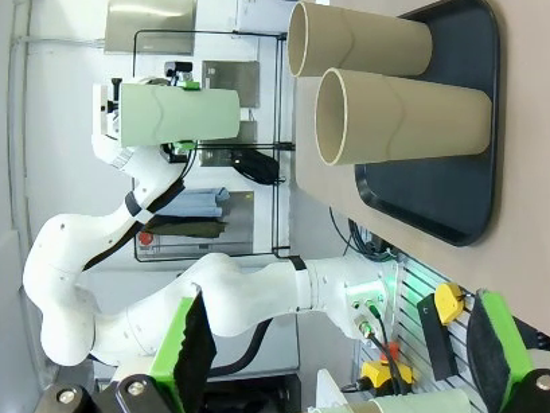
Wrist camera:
Question: Reading the photo right to left like a line of Arabic text, do you come to the tray located at (x=443, y=197) after or before the photo's centre? Format: JSON
Answer: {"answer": "before"}

Question: Because of the tray located at (x=443, y=197), which side of the frame is the safe lane, left or right? Format: JSON
Answer: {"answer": "left"}

Question: To push the tan cup located at (x=374, y=119) off the farther of the photo's left and right edges, which side of it do I poke, left or right? Format: JSON
Answer: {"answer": "right"}

Question: If I poke the tan cup located at (x=374, y=119) on its left side, will it slide toward the centre of the photo? Format: JSON
Answer: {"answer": "no"}

